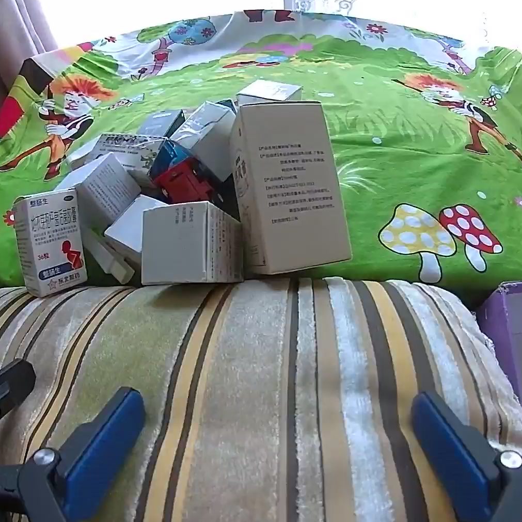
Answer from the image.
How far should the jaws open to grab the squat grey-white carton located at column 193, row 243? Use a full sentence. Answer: The squat grey-white carton located at column 193, row 243 is roughly 0.041 meters across.
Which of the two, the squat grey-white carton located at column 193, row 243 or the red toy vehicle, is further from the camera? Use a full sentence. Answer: Looking at the squat grey-white carton located at column 193, row 243 and the red toy vehicle, the one further back is the red toy vehicle.
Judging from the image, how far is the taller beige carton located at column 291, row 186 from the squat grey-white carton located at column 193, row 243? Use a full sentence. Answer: distance from the taller beige carton located at column 291, row 186 to the squat grey-white carton located at column 193, row 243 is roughly 0.060 meters
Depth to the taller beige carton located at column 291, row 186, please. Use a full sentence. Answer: From the look of it, the taller beige carton located at column 291, row 186 is 0.162 meters from the camera.
